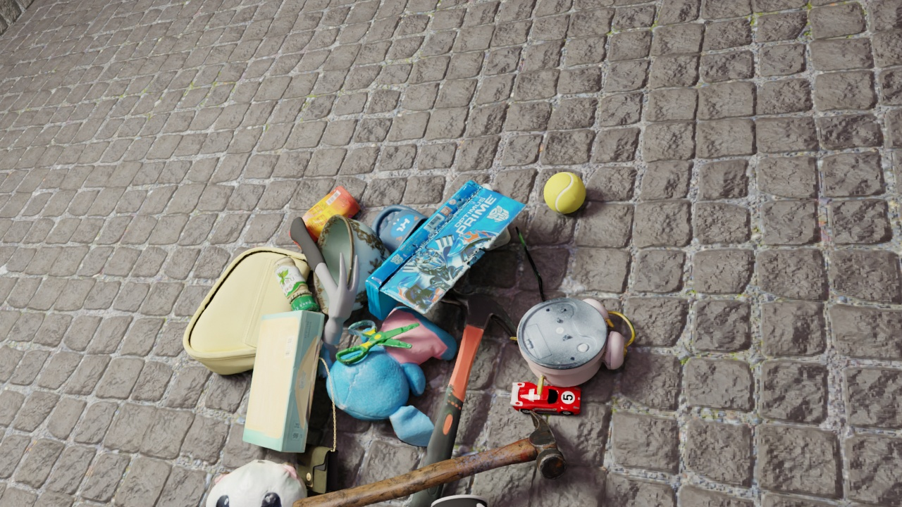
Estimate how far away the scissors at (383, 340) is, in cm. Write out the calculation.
Edge pixels: (336, 358), (418, 324)
Real size parallel to the image plane ≈ 12.6 cm
Size in pixels = √((418 - 336)² + (358 - 324)²) = 89 px
Focal length ≈ 650 px
Depth = focal length · real size / size in pixels = 650 · 12.6 / 89 = 92.0 cm
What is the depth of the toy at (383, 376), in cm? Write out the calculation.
Edge pixels: (326, 370), (432, 423)
Real size parallel to the image plane ≈ 17.2 cm
Size in pixels = √((432 - 326)² + (423 - 370)²) = 119 px
Depth = focal length · real size / size in pixels = 650 · 17.2 / 119 = 93.9 cm
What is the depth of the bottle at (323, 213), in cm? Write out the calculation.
Edge pixels: (306, 229), (353, 196)
Real size parallel to the image plane ≈ 10.4 cm
Size in pixels = √((353 - 306)² + (229 - 196)²) = 57 px
Depth = focal length · real size / size in pixels = 650 · 10.4 / 57 = 118.6 cm
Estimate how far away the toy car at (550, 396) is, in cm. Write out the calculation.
Edge pixels: (510, 397), (581, 399)
Real size parallel to the image plane ≈ 9.4 cm
Size in pixels = √((581 - 510)² + (399 - 397)²) = 71 px
Depth = focal length · real size / size in pixels = 650 · 9.4 / 71 = 86.1 cm
